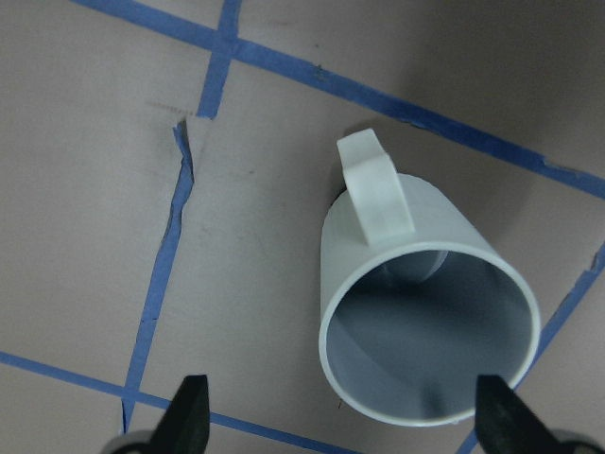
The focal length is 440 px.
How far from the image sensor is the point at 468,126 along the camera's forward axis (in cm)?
22.6

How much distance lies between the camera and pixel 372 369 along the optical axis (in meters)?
0.20

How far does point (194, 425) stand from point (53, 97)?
184mm

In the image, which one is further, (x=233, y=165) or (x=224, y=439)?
(x=224, y=439)

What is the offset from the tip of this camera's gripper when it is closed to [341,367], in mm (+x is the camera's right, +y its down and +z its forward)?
(3, 1, 24)

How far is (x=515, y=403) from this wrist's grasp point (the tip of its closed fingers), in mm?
60

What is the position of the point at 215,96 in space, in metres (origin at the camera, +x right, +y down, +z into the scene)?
(-0.046, -0.067, 0.222)

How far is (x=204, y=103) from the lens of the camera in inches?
8.80

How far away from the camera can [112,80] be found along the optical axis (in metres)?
0.22

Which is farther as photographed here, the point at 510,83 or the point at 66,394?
the point at 66,394

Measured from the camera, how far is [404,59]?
8.41 inches

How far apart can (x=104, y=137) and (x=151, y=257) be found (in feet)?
0.24

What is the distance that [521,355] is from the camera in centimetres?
17.1

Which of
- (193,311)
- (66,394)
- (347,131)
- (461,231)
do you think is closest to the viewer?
(461,231)

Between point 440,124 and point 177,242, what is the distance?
0.16 meters

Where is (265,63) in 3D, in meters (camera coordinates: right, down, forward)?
(-0.020, -0.081, 0.215)

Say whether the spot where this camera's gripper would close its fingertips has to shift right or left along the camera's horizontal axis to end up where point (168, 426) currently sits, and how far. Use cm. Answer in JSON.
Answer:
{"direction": "left", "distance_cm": 4.8}

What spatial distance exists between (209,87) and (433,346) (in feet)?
0.56

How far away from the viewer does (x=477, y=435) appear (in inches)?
5.73

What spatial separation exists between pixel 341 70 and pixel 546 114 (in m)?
0.11

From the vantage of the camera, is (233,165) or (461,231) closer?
(461,231)

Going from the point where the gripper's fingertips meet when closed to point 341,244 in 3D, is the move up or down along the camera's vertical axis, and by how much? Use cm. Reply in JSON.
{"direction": "up", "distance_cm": 5.1}

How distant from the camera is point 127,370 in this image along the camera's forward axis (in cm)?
29.3

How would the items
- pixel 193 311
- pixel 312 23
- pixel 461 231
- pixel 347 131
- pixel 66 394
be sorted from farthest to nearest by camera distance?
pixel 66 394
pixel 193 311
pixel 347 131
pixel 312 23
pixel 461 231

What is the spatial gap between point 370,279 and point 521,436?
145 mm

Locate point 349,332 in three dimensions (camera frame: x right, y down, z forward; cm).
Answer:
(2.2, 5.1, 21.5)

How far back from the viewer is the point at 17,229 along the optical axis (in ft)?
0.83
